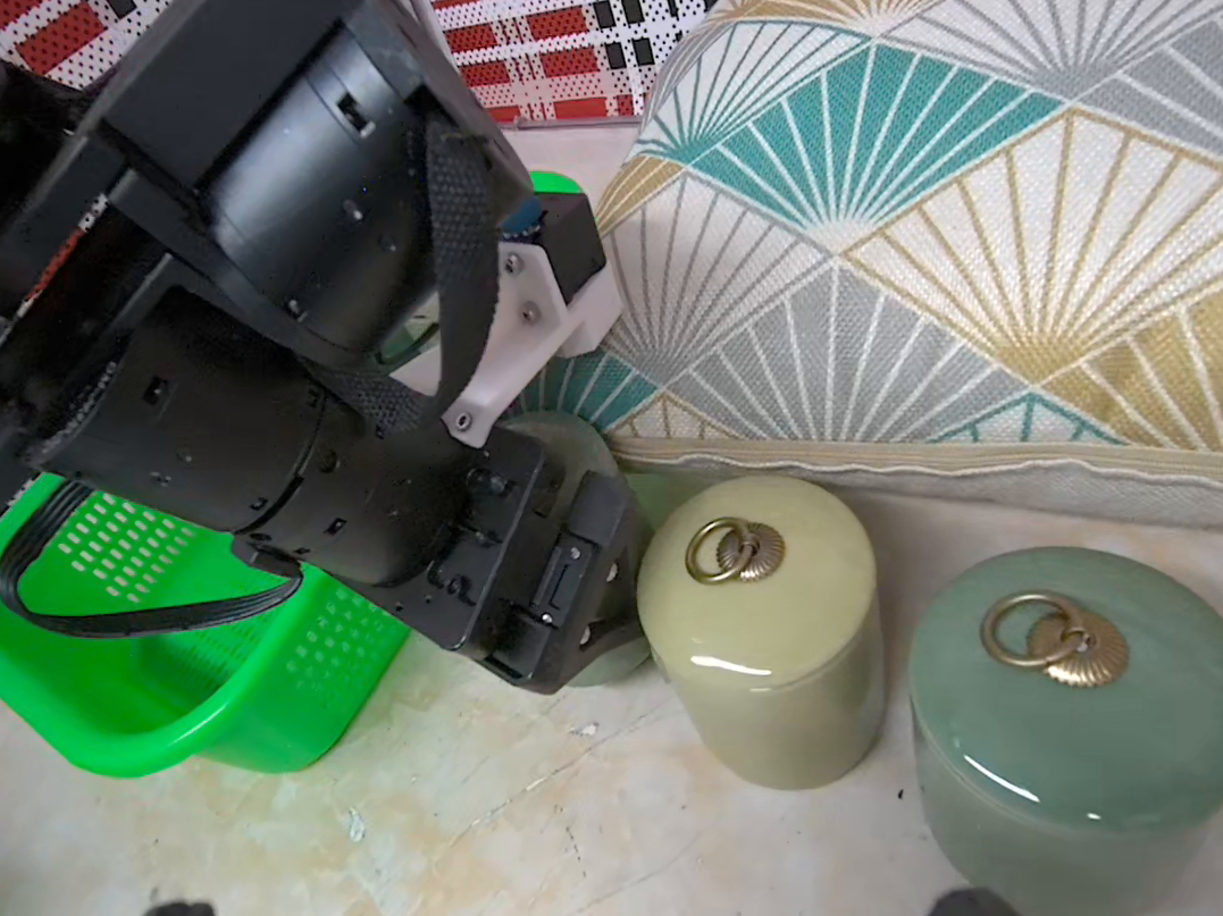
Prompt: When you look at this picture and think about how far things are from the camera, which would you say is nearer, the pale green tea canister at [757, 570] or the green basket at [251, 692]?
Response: the pale green tea canister

